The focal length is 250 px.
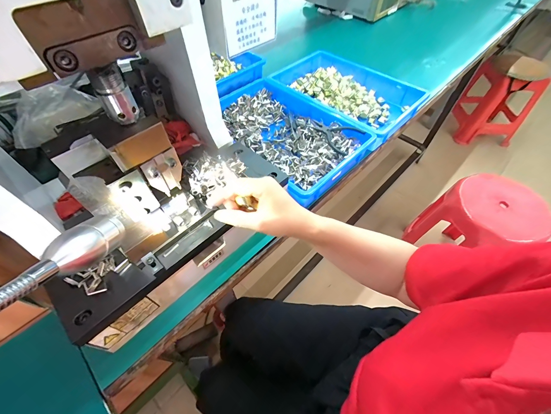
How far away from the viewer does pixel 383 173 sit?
4.745 feet

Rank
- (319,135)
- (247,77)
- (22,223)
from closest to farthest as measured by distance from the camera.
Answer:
(22,223)
(319,135)
(247,77)

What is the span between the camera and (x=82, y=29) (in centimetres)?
17.3

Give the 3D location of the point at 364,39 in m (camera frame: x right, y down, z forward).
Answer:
(0.453, -0.852, 1.279)

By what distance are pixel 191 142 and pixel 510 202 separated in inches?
37.95

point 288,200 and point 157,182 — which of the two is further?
point 288,200

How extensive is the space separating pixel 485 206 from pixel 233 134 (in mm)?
808

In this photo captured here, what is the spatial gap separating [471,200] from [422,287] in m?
0.667

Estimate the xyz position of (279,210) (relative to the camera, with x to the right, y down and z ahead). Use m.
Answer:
(0.005, 0.004, 0.308)

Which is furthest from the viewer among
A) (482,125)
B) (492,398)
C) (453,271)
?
(482,125)

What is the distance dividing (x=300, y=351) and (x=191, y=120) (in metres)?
0.500

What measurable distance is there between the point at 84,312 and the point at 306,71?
0.797 meters

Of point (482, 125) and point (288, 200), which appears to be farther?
point (482, 125)

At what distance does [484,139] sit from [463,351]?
1.794 m

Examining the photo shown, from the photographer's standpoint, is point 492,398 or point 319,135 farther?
point 319,135

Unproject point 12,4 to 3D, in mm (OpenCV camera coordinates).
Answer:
(-143, -110, 137)

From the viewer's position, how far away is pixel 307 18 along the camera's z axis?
3.945 ft

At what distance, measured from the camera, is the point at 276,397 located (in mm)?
460

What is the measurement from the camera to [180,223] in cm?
34.6

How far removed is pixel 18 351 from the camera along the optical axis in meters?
0.447

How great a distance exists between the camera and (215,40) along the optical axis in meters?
0.391

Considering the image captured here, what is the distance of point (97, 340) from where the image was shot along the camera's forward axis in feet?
1.044

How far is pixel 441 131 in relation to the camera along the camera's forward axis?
1564mm
